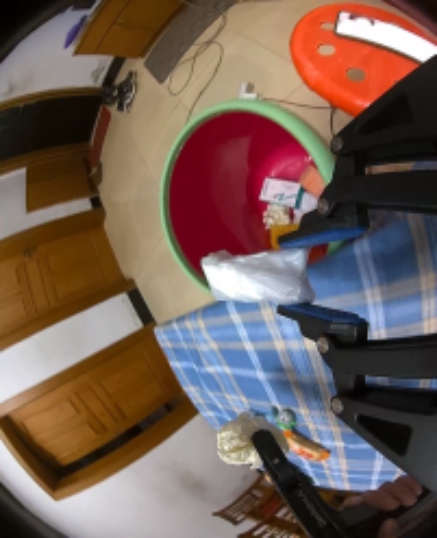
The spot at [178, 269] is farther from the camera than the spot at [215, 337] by 39.5 inches.
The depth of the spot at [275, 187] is 15.1 inches.
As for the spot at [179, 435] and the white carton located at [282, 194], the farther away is the spot at [179, 435].
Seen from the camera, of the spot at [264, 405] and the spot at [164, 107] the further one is the spot at [164, 107].
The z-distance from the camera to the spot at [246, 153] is 12.1 inches.
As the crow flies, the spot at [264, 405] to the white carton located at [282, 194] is 14.6 inches.
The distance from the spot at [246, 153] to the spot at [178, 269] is 41.3 inches.
